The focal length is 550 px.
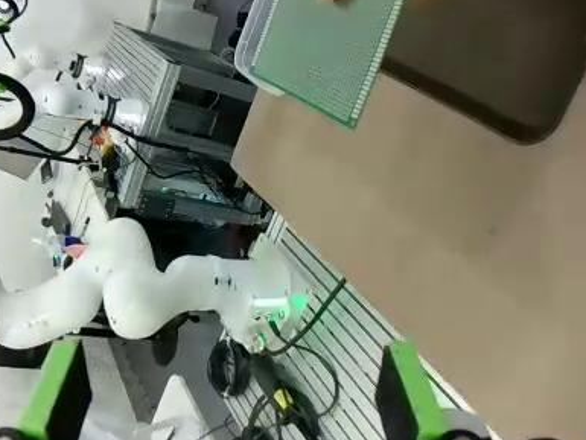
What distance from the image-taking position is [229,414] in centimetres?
127.9

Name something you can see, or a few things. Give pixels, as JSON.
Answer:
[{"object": "thin green rectangular circuit board", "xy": [332, 49]}]

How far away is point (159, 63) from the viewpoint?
1.932 meters

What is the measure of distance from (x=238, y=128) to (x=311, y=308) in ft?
4.678

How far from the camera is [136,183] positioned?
2028 millimetres

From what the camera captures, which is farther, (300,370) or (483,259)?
(300,370)

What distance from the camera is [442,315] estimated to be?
678mm

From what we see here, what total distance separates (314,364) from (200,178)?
66.27 inches

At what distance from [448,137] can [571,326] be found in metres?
0.296

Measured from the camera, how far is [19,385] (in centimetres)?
283.2

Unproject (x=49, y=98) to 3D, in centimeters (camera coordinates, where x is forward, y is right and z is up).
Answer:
(174.8, -84.8, 42.9)

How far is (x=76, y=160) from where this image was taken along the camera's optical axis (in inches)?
93.99

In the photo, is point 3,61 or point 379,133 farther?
point 3,61

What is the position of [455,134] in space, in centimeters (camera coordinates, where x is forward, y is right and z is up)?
(69.3, 21.6, 11.0)

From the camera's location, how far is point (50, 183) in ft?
9.100

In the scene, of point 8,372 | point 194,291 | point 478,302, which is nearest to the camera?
point 478,302

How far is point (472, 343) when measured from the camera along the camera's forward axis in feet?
2.073

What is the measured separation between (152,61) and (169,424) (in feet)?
4.386
